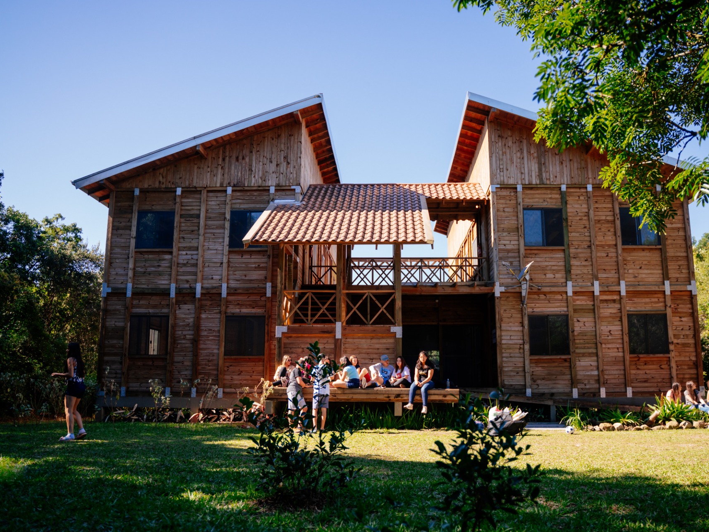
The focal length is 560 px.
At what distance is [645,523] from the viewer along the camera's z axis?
4232 mm

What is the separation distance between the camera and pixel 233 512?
4571 millimetres

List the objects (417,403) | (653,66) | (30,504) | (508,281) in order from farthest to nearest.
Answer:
(508,281) → (417,403) → (653,66) → (30,504)

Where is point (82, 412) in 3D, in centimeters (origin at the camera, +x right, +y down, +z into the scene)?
(-829, 445, 1722)

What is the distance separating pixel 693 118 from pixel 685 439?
557 cm

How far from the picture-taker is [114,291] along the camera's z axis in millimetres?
16608

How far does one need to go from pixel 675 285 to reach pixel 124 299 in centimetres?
1617

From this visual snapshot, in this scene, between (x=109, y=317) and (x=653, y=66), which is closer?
(x=653, y=66)

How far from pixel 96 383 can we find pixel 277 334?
6.20m

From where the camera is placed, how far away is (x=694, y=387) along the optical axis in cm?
1498

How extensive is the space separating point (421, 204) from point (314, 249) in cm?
585

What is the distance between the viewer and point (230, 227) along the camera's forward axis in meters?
16.7

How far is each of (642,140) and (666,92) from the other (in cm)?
73

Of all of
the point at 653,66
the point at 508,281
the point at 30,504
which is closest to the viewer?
the point at 30,504

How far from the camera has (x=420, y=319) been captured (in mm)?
19627

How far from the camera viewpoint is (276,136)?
1711 cm

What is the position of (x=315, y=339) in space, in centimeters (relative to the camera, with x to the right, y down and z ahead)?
(-103, 196, 1494)

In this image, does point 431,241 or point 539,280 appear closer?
point 431,241

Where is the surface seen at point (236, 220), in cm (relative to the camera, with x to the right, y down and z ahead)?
(-352, -137, 1671)

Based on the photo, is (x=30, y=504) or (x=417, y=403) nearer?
(x=30, y=504)

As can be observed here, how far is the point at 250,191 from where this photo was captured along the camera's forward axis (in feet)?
55.4

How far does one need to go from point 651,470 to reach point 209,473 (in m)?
5.13

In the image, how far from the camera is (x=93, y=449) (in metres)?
8.00
